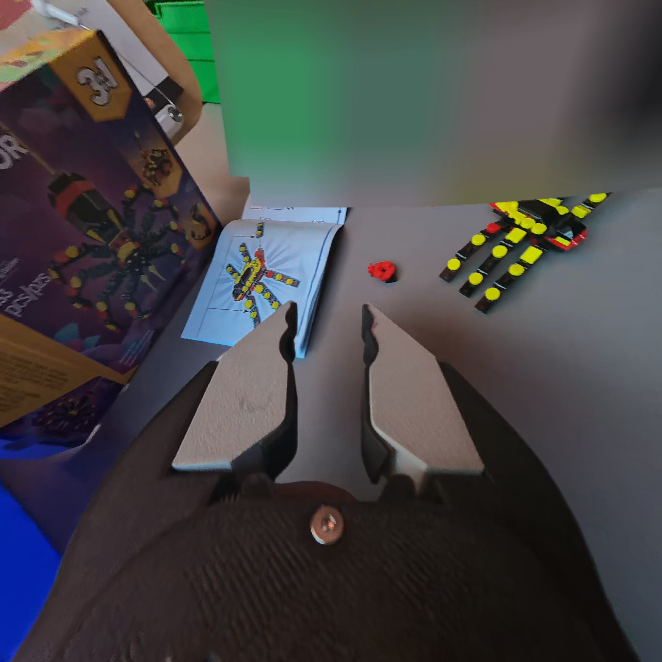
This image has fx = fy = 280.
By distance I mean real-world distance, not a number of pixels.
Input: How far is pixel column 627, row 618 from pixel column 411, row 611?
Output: about 0.153 m
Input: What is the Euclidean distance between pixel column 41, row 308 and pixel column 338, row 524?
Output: about 0.189 m
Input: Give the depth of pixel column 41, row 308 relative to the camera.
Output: about 0.147 m
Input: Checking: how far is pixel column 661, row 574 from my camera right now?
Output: about 0.118 m
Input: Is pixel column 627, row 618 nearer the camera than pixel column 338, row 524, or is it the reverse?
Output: pixel column 338, row 524
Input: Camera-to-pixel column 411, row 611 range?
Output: about 0.041 m
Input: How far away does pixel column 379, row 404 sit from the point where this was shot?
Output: about 0.078 m
